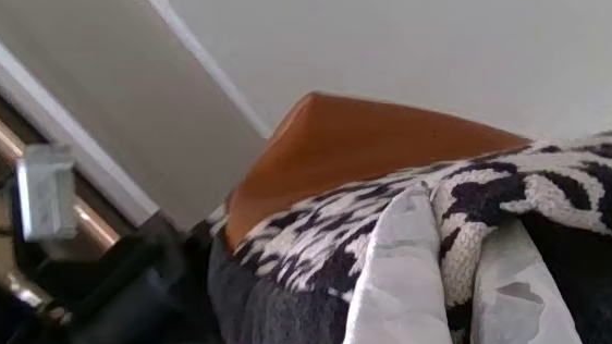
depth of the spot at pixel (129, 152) Depth: 60.1 cm.
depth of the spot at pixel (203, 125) Depth: 61.6 cm.
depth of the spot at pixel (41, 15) Depth: 57.1 cm.
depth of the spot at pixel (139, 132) Depth: 60.1 cm.
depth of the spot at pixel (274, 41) Depth: 61.1 cm.
